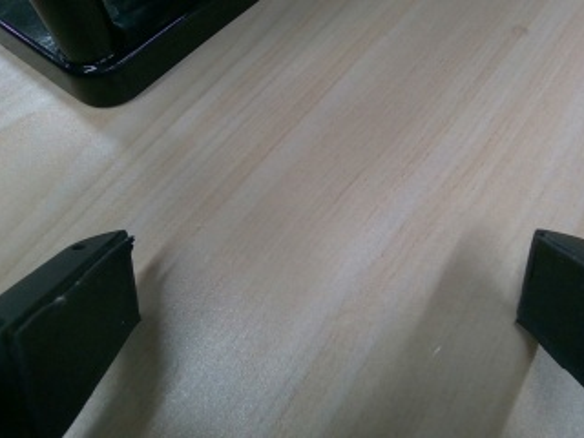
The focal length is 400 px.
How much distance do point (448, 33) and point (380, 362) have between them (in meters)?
0.118

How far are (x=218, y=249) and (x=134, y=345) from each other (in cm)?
3.1

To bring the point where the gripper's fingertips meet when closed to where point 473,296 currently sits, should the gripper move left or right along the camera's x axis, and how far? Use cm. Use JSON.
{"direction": "right", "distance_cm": 3.7}

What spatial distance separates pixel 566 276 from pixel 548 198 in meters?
0.048

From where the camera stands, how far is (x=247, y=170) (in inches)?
4.53

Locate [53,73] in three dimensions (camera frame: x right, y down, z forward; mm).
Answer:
(-74, -45, 122)

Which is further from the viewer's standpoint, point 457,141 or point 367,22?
point 367,22

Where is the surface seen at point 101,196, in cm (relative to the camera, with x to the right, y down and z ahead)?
(-5.4, -0.6, 11.0)

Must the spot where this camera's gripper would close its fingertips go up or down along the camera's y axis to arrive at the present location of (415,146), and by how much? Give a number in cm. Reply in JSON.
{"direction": "up", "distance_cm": 2.9}

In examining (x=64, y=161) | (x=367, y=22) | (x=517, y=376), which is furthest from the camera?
(x=367, y=22)

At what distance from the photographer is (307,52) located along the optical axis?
5.40 inches

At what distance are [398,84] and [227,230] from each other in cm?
7.6

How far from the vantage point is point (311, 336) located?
0.095 meters

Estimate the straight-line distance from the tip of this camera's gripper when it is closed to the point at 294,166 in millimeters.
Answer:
24

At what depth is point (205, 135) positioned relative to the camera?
12.0 centimetres

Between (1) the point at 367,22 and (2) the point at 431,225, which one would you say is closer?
(2) the point at 431,225

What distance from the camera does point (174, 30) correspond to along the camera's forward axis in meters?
0.125

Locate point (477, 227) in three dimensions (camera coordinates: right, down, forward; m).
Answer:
(0.051, 0.002, 0.109)

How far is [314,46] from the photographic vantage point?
139 millimetres

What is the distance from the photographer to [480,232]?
108mm

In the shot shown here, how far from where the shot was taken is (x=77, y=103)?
0.410 ft

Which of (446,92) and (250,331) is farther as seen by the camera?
(446,92)

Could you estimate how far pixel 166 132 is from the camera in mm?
121

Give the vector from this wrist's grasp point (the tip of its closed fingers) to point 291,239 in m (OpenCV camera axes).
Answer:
(-0.009, -0.002, -0.008)

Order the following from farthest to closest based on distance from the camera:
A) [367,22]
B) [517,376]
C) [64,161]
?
1. [367,22]
2. [64,161]
3. [517,376]

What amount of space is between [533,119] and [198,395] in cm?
12.7

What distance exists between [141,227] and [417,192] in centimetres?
7.7
